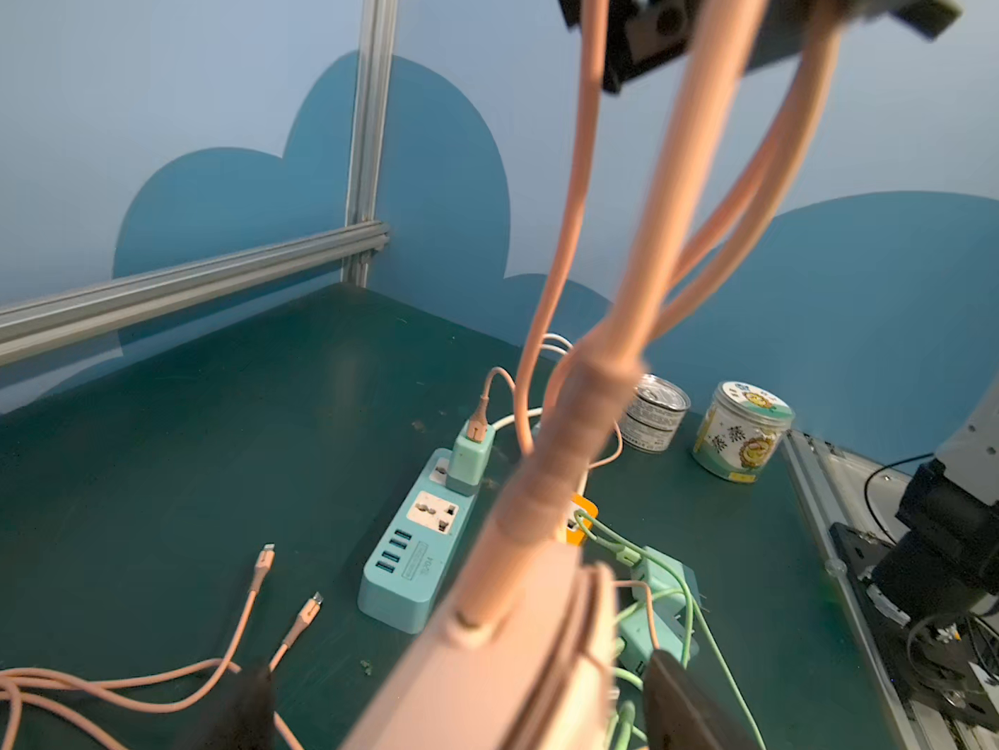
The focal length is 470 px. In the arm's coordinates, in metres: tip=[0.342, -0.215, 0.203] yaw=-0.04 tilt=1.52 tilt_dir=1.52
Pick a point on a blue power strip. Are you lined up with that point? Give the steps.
Blue power strip: at (405, 565)
Spot straight below the gripper: (460, 660)
Error right in the image ≈ -0.005 m
Error up in the image ≈ 0.162 m
Image right, in the arm's axes = (cos(yaw), sin(yaw)) = (cos(-0.04), sin(-0.04)) = (0.999, -0.040)
Image up, in the arm's axes = (-sin(yaw), cos(yaw)) = (0.040, 0.999)
Move = error right * image right + error up * image up = -0.005 * (0.999, -0.040) + 0.162 * (0.040, 0.999) = (0.001, 0.162) m
Goal = tip + move = (0.342, -0.215) + (0.001, 0.162) = (0.343, -0.053) m
Length of the move = sqrt(0.001^2 + 0.162^2) = 0.162 m
Lined up (within 0.02 m)? 0.162 >= 0.02, so no
